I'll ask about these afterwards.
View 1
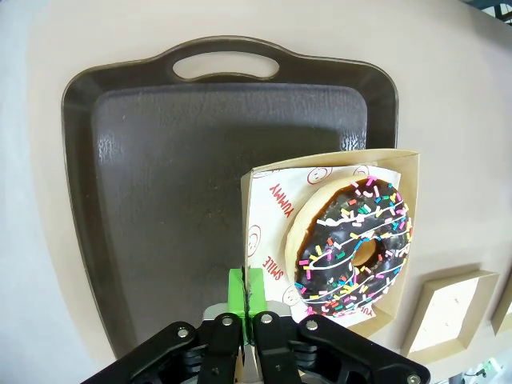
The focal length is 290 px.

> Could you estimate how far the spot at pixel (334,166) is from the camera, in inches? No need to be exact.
roughly 6 inches
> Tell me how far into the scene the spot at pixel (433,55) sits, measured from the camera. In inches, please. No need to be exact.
roughly 9 inches
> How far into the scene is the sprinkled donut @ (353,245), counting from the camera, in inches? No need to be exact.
roughly 6 inches
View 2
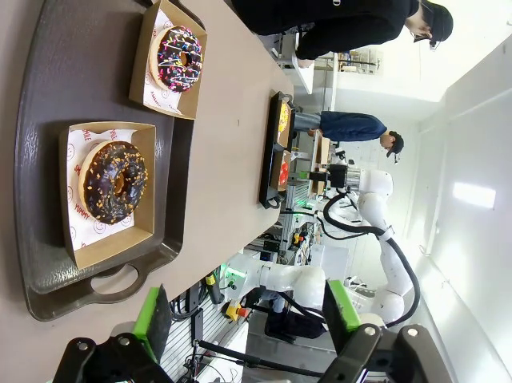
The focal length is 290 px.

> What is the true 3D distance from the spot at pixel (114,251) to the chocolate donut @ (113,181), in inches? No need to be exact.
roughly 3 inches
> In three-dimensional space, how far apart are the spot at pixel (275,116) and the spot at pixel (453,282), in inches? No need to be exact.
roughly 119 inches
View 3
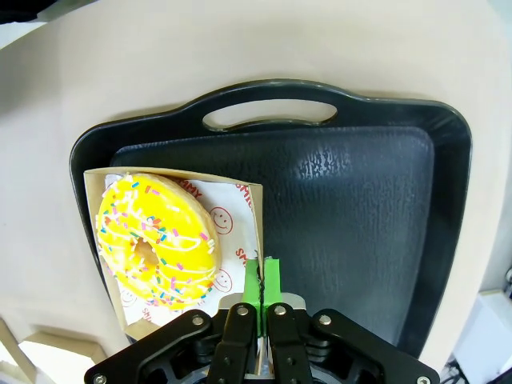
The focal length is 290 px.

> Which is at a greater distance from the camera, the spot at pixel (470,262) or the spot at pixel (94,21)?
the spot at pixel (470,262)
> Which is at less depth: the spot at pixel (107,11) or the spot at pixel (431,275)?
the spot at pixel (107,11)
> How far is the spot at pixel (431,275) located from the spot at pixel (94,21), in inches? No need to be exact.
roughly 14 inches
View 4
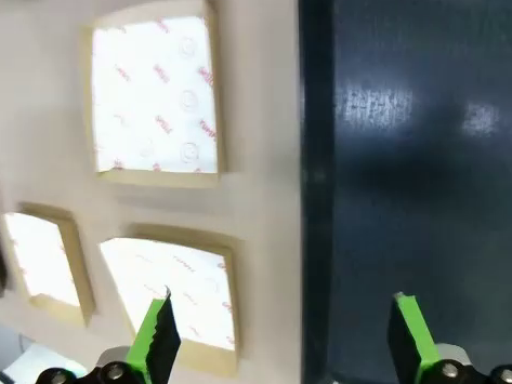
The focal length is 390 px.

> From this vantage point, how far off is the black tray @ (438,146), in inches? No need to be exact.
roughly 10 inches
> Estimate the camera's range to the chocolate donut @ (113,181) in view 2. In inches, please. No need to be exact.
roughly 11 inches
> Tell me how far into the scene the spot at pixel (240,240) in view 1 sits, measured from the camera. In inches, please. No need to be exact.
roughly 11 inches
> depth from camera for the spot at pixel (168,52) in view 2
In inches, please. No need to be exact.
roughly 13 inches
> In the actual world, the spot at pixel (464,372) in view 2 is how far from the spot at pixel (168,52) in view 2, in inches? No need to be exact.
roughly 118 inches
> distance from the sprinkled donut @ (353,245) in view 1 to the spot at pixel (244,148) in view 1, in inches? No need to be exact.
roughly 5 inches
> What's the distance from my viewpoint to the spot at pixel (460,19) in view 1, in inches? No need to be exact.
roughly 8 inches
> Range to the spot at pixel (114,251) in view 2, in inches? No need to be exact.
roughly 12 inches
